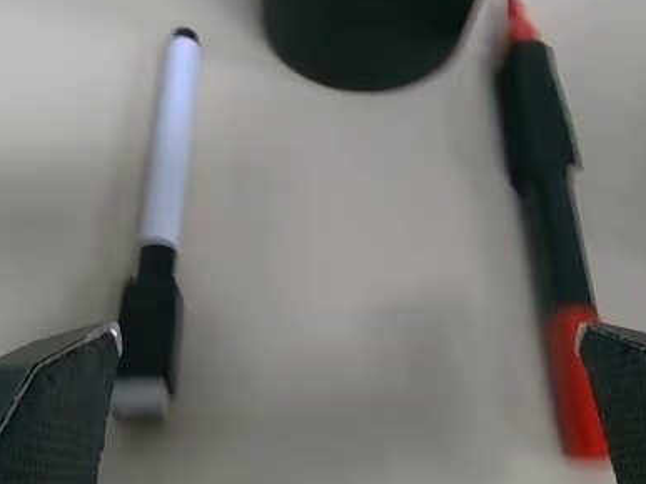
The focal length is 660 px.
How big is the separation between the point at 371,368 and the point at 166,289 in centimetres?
4.8

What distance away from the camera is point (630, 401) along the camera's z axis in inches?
3.45

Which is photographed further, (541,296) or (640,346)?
(541,296)

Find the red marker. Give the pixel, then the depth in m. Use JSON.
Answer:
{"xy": [550, 222], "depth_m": 0.162}

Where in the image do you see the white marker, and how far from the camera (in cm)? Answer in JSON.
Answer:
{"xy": [154, 229], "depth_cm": 15.2}

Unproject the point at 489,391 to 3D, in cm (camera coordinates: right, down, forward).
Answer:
(3.7, 3.3, 14.5)

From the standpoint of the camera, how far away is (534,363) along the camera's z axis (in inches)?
5.93

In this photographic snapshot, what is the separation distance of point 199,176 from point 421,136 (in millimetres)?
61

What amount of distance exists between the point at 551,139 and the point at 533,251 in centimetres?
2.9

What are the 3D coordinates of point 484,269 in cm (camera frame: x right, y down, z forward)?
(3.9, 0.7, 16.3)

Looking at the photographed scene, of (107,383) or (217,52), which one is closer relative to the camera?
(107,383)

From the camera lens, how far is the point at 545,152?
0.558 feet

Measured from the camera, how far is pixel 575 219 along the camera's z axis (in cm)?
16.3

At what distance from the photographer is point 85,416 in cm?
8.4

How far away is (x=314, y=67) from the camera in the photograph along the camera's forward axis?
0.183 meters

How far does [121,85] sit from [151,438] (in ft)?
0.318

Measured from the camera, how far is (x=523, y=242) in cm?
16.8

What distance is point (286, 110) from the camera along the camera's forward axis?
0.596ft
